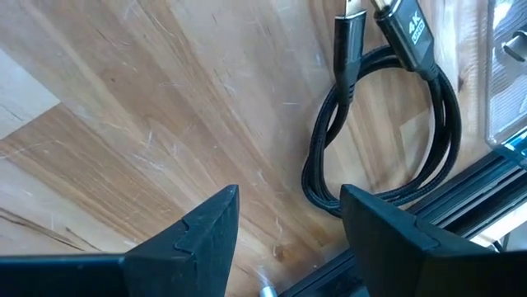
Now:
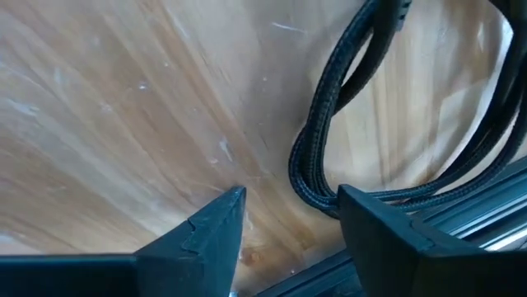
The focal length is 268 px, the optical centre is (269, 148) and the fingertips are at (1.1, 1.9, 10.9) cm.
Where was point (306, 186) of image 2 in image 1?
[315, 194]
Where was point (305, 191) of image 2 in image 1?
[315, 198]
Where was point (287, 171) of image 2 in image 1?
[301, 186]
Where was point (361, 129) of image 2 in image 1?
[347, 153]
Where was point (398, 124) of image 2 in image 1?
[373, 147]
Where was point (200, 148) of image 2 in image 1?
[246, 177]
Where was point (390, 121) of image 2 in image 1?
[366, 145]
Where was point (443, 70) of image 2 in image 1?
[394, 108]
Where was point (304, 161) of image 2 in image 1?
[311, 178]
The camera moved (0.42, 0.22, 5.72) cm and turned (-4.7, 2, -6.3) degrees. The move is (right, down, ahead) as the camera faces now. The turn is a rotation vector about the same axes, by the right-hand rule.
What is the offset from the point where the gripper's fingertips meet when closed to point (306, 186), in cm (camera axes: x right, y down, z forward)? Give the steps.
In image 1: (315, 194)
Lens distortion: small
With the camera's turn undone = (315, 194) rotated by (4.7, -2, 6.3) degrees = (301, 176)
Shift in y = 176 - 186 = -10 px
Pixels from centre = 176 - 148 = 28 px
Depth = (focal length · move down - pixels from centre · move ahead) / shift = (268 · 0.22 - 28 · 5.72) / (-10) = (58.96 - 160.16) / (-10) = -101.2 / (-10) = 10.1 cm
Right of the camera = (x - centre x) · depth / focal length = (306 - 269) · 10.1 / 268 = 1.4 cm
Down from the camera = (y - centre y) · depth / focal length = (186 - 148) · 10.1 / 268 = 1.4 cm
From the fingertips = (right, down, depth) - fingertips = (1.4, 1.4, 10.1) - (1.1, 1.9, 10.9) = (0.3, -0.5, -0.8) cm
Would the fingertips close on that exact spot? yes
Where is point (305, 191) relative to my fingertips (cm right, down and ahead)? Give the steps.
In image 1: (315, 198)
Lens distortion: small, but the shift is too small to rely on once the turn is undone
Depth ≈ 11.0 cm
Right of the camera = (x - centre x) · depth / focal length = (305 - 269) · 11.0 / 268 = 1.5 cm
Down from the camera = (y - centre y) · depth / focal length = (191 - 148) · 11.0 / 268 = 1.8 cm
From the fingertips = (right, down, depth) - fingertips = (1.5, 1.8, 11.0) - (1.1, 1.9, 10.9) = (0.4, -0.1, 0.1) cm
Would the fingertips close on that exact spot? yes
